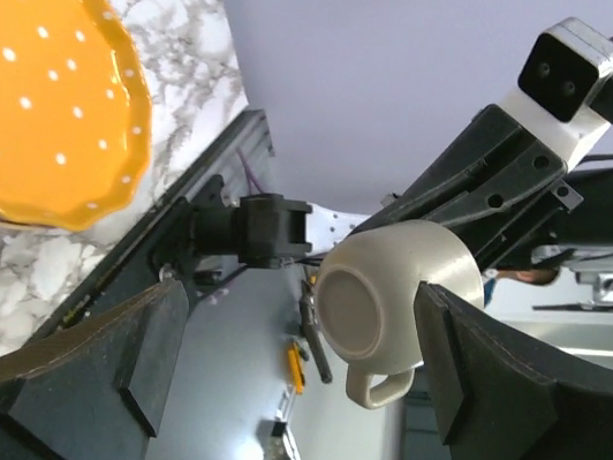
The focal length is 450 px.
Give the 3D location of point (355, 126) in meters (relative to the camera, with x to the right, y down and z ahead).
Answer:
(0.087, -0.182, 0.797)

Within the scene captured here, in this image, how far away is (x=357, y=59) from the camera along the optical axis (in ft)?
2.388

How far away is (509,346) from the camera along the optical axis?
0.087m

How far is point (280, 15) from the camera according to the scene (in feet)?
2.345

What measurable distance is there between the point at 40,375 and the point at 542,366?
0.085 meters

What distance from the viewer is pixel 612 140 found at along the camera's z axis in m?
0.683

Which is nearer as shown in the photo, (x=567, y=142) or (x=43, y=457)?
(x=43, y=457)

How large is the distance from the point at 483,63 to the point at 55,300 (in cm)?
64.9

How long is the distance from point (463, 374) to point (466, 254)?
99mm

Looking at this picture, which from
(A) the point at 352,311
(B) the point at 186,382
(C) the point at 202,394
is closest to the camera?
(A) the point at 352,311

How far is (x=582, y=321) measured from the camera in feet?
9.419

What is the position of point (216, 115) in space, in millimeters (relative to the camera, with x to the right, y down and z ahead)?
(-130, -164, 656)

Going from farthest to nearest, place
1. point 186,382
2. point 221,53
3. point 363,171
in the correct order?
point 363,171
point 221,53
point 186,382

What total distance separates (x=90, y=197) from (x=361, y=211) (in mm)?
626

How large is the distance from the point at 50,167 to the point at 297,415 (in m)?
0.851

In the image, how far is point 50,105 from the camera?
0.315 metres

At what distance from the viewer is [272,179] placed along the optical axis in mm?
874

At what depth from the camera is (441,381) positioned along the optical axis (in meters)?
0.121

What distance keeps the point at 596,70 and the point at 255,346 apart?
67.0 centimetres

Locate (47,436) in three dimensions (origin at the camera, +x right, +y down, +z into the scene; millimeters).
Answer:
(-44, 35, 77)

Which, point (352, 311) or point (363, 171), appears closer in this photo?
point (352, 311)

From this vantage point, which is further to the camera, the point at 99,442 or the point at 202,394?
the point at 202,394

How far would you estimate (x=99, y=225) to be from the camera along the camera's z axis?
43.0 cm
